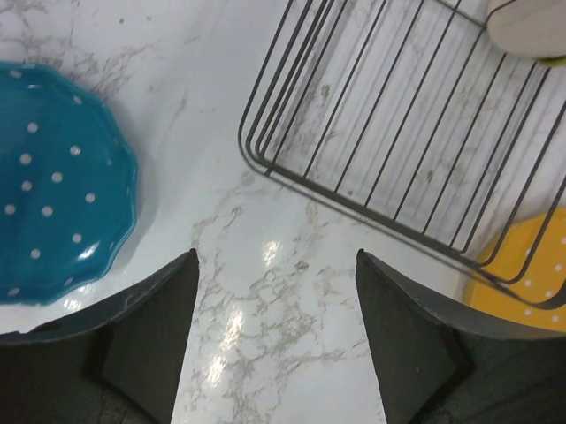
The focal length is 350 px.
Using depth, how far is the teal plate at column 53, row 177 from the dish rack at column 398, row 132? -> The 3D distance between the teal plate at column 53, row 177 and the dish rack at column 398, row 132 comes to 30.6 centimeters.
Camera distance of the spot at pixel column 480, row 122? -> Seen from the camera, the spot at pixel column 480, row 122 lies at a depth of 33.5 centimeters.
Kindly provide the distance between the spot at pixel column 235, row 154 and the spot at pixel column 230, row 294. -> The real-world distance between the spot at pixel column 235, row 154 and the spot at pixel column 230, row 294 is approximately 13.0 centimeters.
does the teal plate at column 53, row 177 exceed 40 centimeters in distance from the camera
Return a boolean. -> false
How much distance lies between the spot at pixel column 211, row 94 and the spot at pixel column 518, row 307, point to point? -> The 3D distance between the spot at pixel column 211, row 94 and the spot at pixel column 518, row 307 comes to 36.5 centimeters.
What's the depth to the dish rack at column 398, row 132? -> The estimated depth of the dish rack at column 398, row 132 from the camera is 32.3 centimeters.
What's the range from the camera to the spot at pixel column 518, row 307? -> From the viewpoint of this photo, the spot at pixel column 518, row 307 is 34.7 centimeters away.
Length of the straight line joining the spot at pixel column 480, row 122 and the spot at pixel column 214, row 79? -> The estimated distance from the spot at pixel column 214, row 79 to the spot at pixel column 480, row 122 is 25.7 centimeters.
